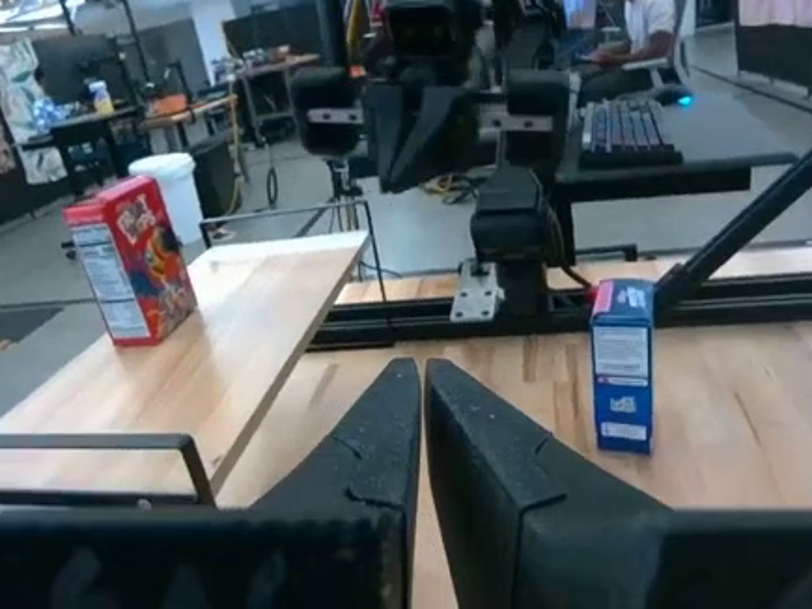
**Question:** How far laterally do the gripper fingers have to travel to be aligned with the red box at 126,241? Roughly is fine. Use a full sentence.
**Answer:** The left/right gap between the gripper fingers and the red box at 126,241 measures 0.20 meters left.

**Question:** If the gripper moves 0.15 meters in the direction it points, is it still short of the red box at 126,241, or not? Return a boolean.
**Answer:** true

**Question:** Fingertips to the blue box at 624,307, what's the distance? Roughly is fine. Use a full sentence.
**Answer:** Right now, the blue box at 624,307 is 0.39 meters from the gripper tips.

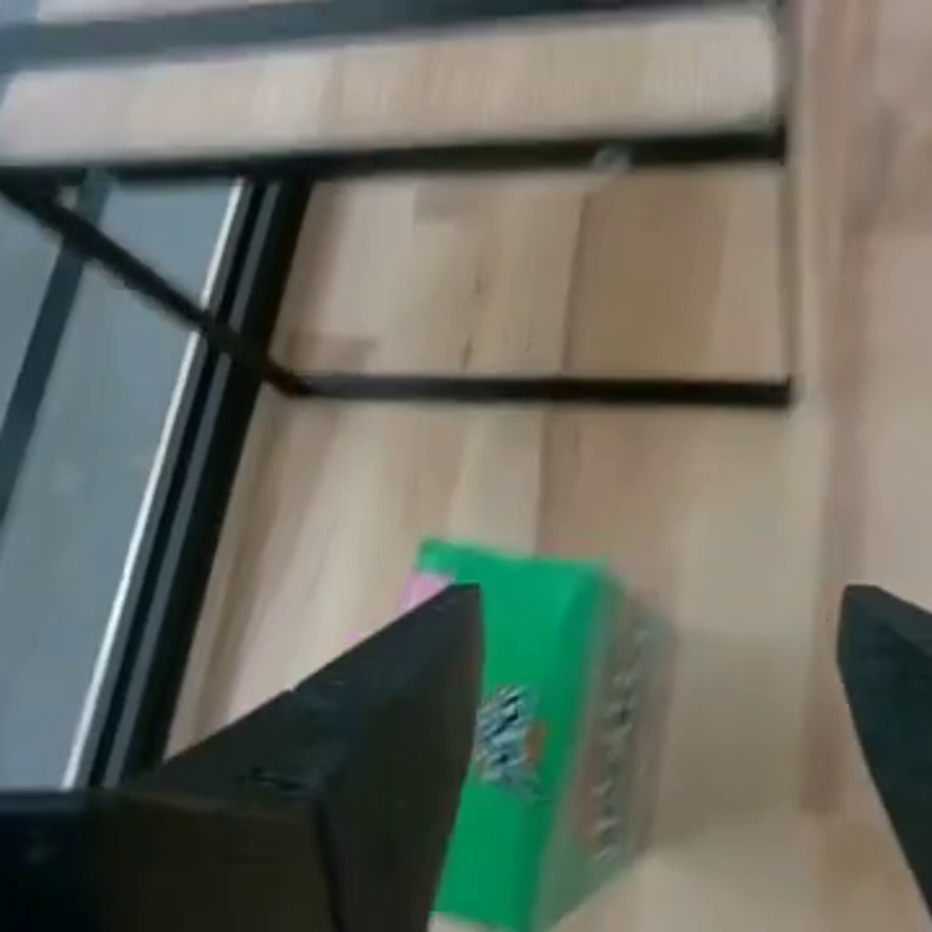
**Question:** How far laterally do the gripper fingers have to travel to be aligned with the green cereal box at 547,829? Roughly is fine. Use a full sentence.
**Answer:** The left/right gap between the gripper fingers and the green cereal box at 547,829 measures 0.02 meters left.

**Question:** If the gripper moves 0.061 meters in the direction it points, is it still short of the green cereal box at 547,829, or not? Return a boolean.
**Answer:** false

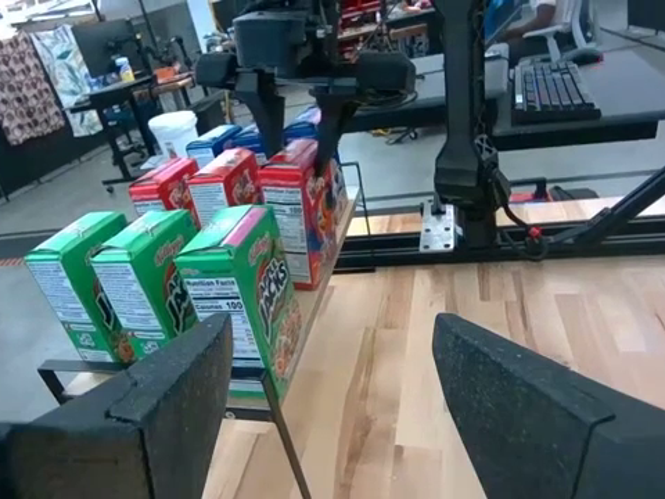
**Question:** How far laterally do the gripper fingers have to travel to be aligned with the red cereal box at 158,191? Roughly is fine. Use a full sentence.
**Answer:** The left/right gap between the gripper fingers and the red cereal box at 158,191 measures 0.14 meters left.

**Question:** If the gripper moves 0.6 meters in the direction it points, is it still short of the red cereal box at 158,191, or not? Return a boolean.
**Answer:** false

